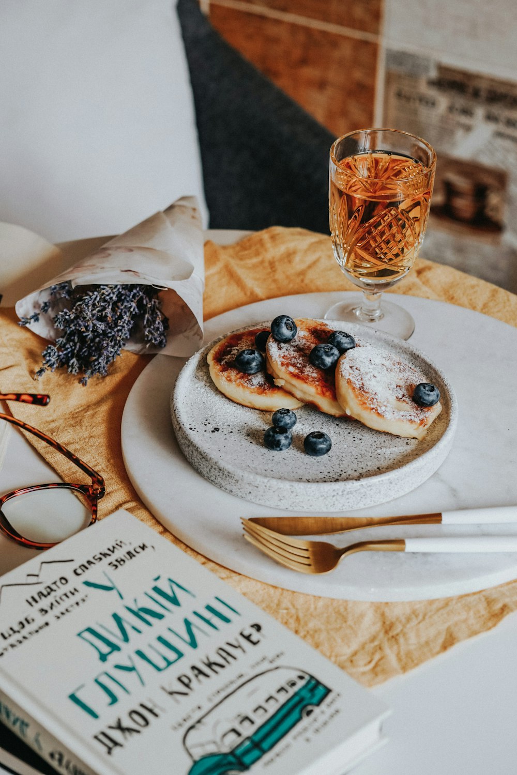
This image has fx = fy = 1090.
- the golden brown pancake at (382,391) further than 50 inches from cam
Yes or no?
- No
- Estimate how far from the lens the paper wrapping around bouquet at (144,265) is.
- Approx. 34.6 inches
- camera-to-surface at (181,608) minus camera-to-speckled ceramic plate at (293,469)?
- Approx. -3.8 inches
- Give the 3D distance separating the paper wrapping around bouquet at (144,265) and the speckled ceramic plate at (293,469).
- Approx. 9.4 inches
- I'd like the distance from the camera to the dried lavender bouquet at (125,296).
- Approx. 34.6 inches
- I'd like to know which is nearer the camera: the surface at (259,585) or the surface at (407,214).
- The surface at (259,585)
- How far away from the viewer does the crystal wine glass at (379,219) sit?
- Approx. 33.9 inches
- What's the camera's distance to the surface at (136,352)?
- Approx. 35.3 inches
